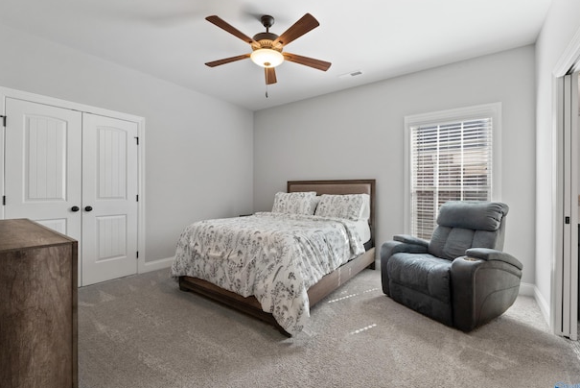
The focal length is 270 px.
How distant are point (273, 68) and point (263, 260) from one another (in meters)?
1.96

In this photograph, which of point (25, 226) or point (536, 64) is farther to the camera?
point (536, 64)

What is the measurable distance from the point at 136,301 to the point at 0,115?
228cm

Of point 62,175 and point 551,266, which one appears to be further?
point 62,175

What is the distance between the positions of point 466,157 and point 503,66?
1.07 metres

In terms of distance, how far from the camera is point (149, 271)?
392 centimetres

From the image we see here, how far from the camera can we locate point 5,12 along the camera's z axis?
2.51m

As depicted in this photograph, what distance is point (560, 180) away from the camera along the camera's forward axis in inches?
86.6

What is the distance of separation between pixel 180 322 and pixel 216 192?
8.85ft

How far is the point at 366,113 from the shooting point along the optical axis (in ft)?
13.7

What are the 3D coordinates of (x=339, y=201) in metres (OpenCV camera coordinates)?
(0.71, 0.10, 3.94)

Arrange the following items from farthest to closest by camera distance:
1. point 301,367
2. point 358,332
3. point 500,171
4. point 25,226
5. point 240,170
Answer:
point 240,170 > point 500,171 > point 358,332 > point 301,367 > point 25,226

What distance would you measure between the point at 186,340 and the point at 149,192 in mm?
2430

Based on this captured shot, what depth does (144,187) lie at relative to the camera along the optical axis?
3830 millimetres

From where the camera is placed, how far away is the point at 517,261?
8.04 ft

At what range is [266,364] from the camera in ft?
6.09

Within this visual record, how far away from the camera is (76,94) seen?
10.5 ft

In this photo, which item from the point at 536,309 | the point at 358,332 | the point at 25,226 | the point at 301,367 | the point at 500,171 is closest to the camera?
the point at 25,226

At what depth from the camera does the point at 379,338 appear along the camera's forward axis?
2165mm

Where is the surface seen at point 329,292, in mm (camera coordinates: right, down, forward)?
(399, 999, 2812)

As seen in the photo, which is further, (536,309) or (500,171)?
(500,171)

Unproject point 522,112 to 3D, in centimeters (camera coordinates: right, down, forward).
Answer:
(258, -90, 308)

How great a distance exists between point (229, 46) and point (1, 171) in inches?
104
